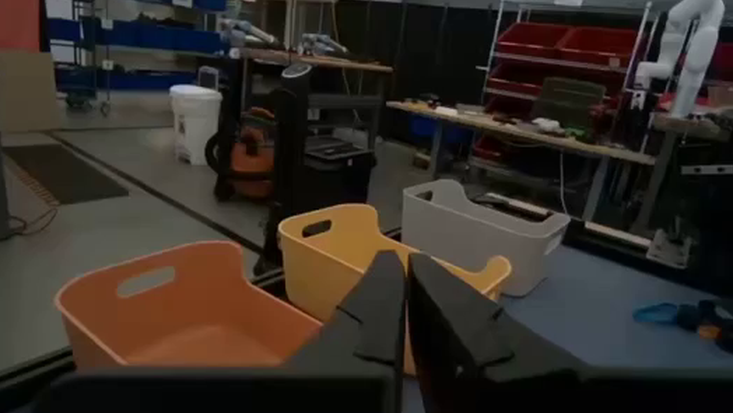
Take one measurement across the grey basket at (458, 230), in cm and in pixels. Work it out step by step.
Physical size ~ 18.1 cm
Edge pixels: (403, 213), (546, 258)
Size in the image = sqrt((546 - 403)**2 + (258 - 213)**2) = 150 px
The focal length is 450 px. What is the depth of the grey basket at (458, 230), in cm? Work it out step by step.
Depth = focal length * physical size / size in the image = 450 * 18.1 / 150 = 54.3 cm
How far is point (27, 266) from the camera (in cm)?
198.4
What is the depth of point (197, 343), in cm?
37.2
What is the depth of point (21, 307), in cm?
172.5
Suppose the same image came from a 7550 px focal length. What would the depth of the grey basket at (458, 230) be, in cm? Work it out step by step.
Depth = focal length * physical size / size in the image = 7550 * 18.1 / 150 = 911.0 cm
